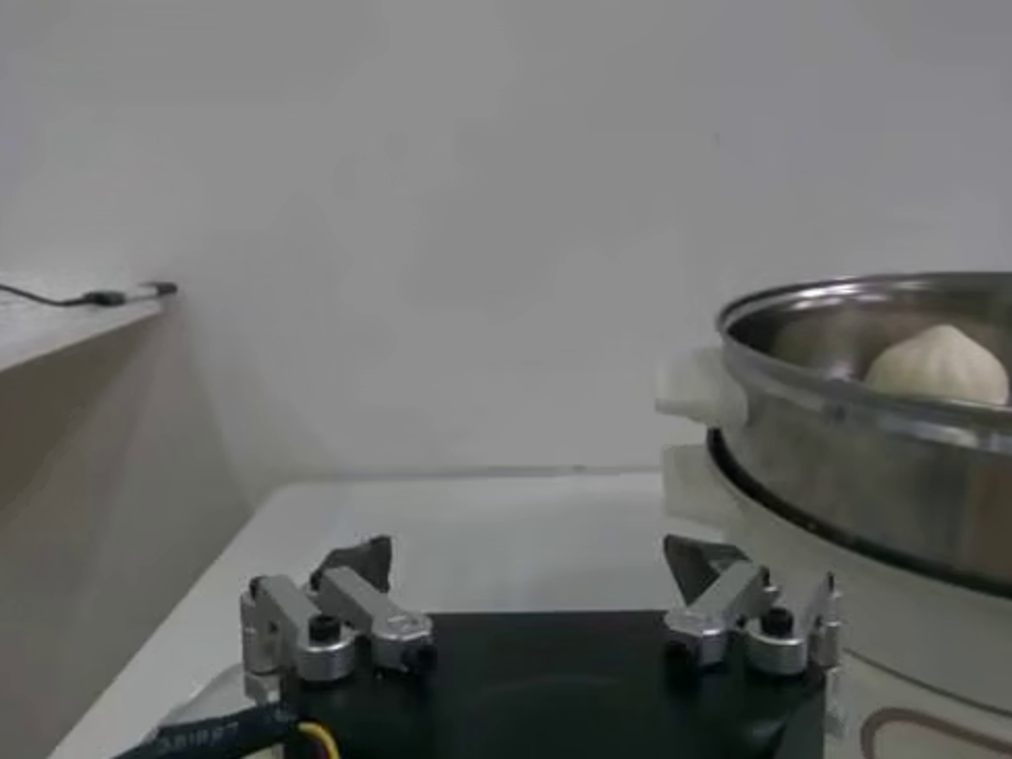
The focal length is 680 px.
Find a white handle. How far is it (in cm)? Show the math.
Pixel: (701, 397)
Opposite edges: (658, 386), (737, 386)
Span in the image = 737 − 658 = 79 px
Actual span ≈ 4.0 cm
Depth = focal length × actual span ÷ span in the image = 680 × 4.0 ÷ 79 = 34.4 cm
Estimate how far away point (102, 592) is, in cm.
81.6
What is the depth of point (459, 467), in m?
0.724
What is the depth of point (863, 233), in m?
0.615
